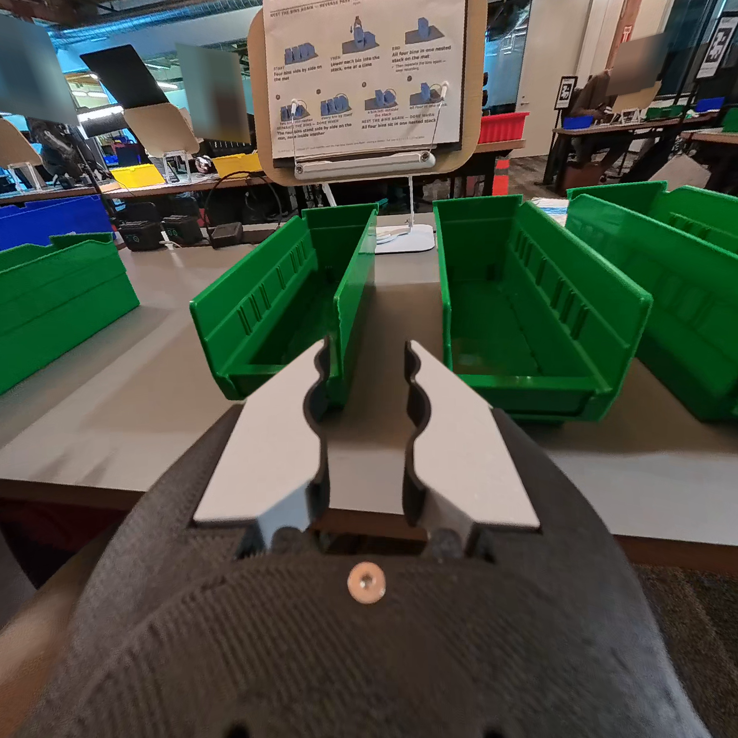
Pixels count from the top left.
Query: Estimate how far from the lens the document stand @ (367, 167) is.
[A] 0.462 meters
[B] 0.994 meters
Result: A
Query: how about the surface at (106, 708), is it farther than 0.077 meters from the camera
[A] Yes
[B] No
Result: B
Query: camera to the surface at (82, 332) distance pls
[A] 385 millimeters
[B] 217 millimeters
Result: A
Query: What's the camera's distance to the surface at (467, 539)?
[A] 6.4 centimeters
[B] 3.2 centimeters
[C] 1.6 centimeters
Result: A
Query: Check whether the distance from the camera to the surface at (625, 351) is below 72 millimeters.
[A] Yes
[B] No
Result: B
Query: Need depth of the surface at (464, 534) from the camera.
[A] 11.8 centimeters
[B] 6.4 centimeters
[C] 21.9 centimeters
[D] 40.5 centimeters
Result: B
